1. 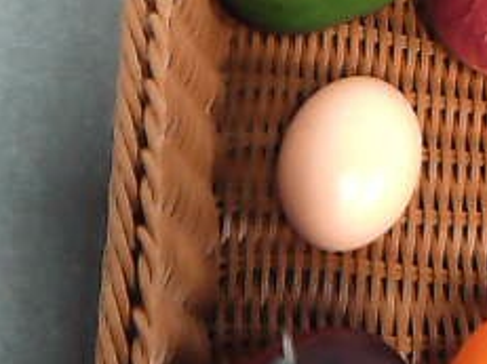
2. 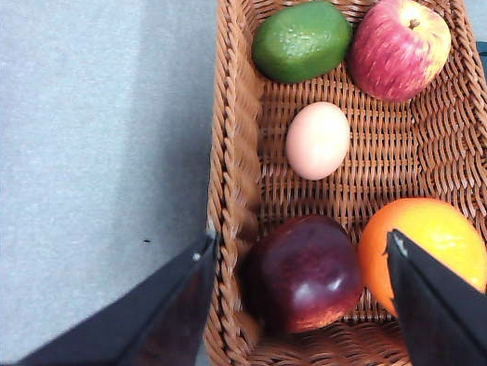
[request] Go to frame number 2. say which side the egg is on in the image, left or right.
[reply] right
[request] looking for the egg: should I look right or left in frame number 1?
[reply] right
